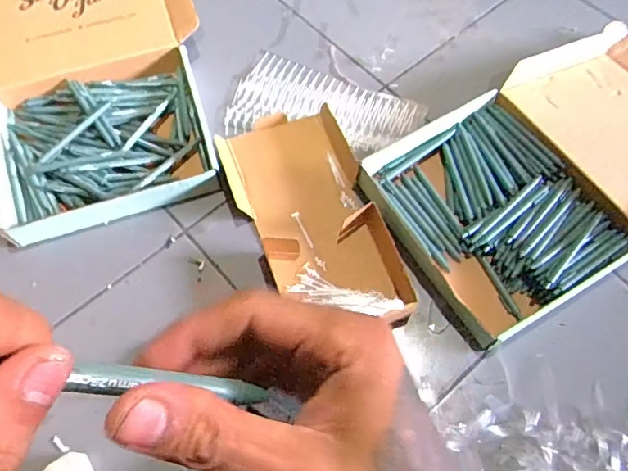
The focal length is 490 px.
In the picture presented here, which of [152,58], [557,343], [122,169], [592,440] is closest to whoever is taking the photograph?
[592,440]

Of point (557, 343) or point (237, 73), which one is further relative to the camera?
point (237, 73)

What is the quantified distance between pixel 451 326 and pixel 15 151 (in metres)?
0.66

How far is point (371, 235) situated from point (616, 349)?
1.112ft

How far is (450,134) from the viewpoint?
73.3 centimetres

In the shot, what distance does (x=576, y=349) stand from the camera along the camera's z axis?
2.059 ft

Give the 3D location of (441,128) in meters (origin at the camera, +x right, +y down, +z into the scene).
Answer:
(0.187, -0.156, 0.736)

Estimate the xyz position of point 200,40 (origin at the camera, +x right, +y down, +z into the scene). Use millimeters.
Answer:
(-193, -328, 851)

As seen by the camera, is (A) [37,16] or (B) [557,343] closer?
(B) [557,343]

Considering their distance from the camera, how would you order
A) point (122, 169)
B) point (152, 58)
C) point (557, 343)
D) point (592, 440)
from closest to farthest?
point (592, 440) < point (557, 343) < point (122, 169) < point (152, 58)

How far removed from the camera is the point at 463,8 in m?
0.88

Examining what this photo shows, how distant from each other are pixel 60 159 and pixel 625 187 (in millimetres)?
813

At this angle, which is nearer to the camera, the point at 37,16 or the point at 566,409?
the point at 566,409

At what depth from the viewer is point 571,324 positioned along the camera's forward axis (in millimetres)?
634

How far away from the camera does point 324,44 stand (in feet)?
2.81

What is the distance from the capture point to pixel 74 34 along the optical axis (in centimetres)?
79.6

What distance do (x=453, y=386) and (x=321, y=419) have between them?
19.33 inches

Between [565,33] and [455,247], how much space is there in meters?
0.46

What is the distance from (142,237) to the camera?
2.292 feet

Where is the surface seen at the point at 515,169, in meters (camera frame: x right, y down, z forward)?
(0.285, -0.093, 0.710)

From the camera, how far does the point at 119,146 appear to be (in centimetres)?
73.9

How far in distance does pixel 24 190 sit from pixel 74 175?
0.239 feet

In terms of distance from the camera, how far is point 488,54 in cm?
82.5
